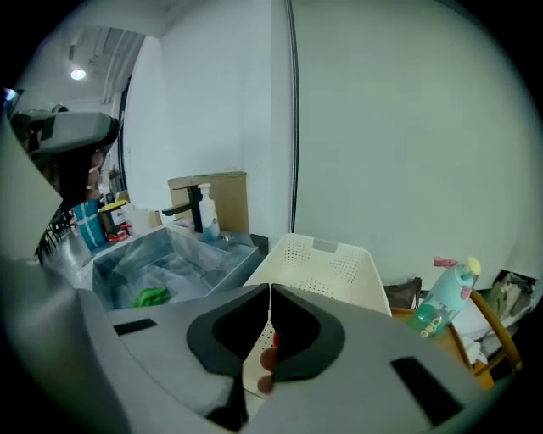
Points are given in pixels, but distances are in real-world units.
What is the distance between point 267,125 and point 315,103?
0.285 metres

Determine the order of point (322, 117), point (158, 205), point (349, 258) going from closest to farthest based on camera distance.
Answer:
point (349, 258) < point (322, 117) < point (158, 205)

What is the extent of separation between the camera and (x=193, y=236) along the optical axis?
40.8 cm

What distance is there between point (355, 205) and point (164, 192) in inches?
44.96

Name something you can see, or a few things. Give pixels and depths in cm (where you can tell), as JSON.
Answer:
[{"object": "red towel", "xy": [275, 339]}, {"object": "steel sink", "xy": [174, 255], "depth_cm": 49.7}, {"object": "green towel", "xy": [153, 297]}]

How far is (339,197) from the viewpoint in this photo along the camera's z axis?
494 millimetres

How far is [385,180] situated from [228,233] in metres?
0.629

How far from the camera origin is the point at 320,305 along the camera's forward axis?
0.219ft

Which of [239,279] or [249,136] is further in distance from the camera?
[249,136]

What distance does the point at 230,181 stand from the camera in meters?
0.422

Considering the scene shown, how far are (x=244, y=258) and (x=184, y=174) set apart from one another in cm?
58.3

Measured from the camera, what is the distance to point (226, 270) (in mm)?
260

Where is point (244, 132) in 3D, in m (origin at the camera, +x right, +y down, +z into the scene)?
(-0.087, -0.277, 0.356)

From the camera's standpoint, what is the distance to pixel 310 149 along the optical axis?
1.566 ft

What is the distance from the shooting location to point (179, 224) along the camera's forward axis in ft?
1.480

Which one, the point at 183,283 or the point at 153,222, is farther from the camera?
the point at 153,222

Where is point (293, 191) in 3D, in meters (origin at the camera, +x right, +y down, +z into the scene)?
(0.098, -0.128, 0.560)

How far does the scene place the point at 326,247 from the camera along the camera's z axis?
35.8 centimetres
